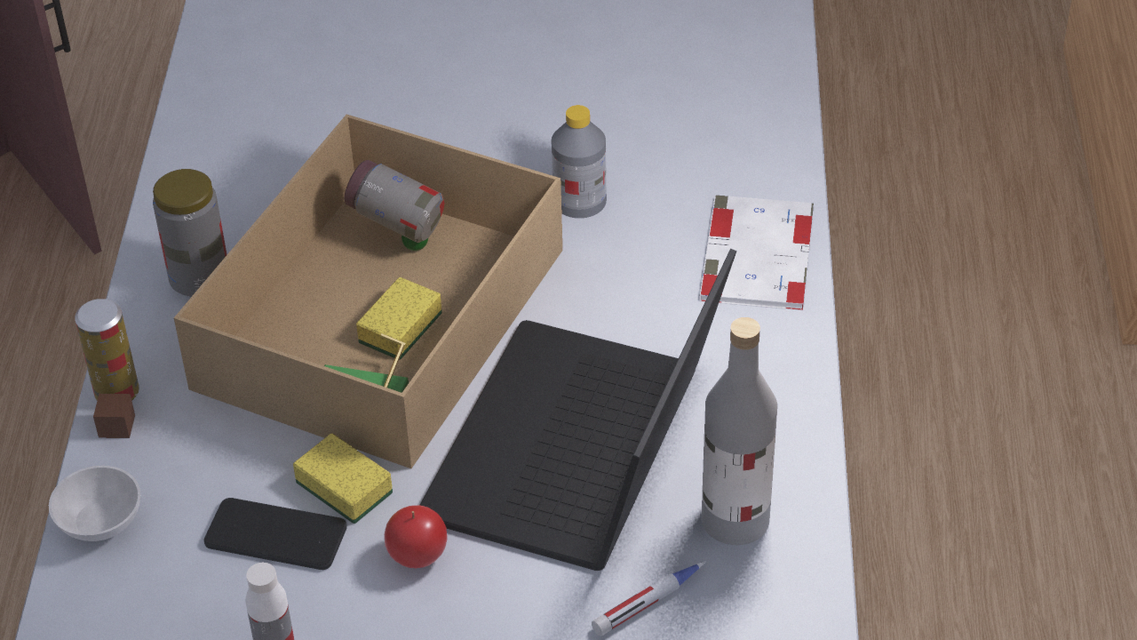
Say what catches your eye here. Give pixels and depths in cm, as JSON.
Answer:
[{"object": "block", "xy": [114, 415], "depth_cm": 250.0}, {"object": "marker", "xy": [642, 600], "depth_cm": 232.0}]

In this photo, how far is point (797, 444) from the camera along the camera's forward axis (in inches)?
98.26

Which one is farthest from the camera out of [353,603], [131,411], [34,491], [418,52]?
[34,491]

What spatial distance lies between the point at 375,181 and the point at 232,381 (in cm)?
31.9

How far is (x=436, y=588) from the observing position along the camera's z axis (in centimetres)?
235.8

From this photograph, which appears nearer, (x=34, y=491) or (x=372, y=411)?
(x=372, y=411)

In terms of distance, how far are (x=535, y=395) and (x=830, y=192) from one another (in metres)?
1.389

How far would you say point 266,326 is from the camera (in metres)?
2.644

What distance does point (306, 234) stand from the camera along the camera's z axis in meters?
2.732

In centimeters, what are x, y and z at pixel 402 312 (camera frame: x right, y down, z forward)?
(-19.9, -0.9, 260.8)

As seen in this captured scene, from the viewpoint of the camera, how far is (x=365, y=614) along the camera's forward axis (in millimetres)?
2335

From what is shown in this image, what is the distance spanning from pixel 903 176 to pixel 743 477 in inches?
63.88

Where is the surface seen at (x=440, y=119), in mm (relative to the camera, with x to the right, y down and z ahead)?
(-172, -269, 2921)

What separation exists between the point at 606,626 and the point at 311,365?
1.467 feet

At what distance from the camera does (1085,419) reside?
11.193 feet

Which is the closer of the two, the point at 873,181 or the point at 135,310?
the point at 135,310

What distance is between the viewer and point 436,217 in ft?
8.830

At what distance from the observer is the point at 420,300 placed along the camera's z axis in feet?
8.606
